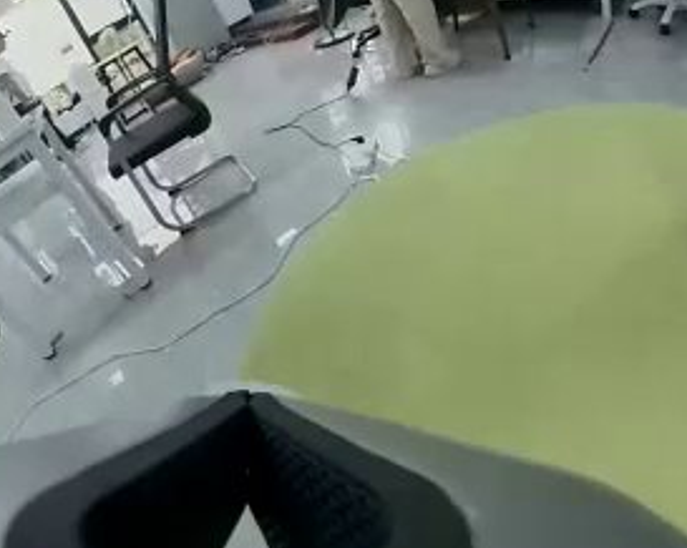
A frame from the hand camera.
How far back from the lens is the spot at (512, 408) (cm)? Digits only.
17.9
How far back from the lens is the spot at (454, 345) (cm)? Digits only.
20.8
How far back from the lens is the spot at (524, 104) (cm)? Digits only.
150.8
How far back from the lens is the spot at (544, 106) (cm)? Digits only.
145.1
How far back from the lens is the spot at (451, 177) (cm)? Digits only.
29.9
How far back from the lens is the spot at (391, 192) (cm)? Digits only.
30.7
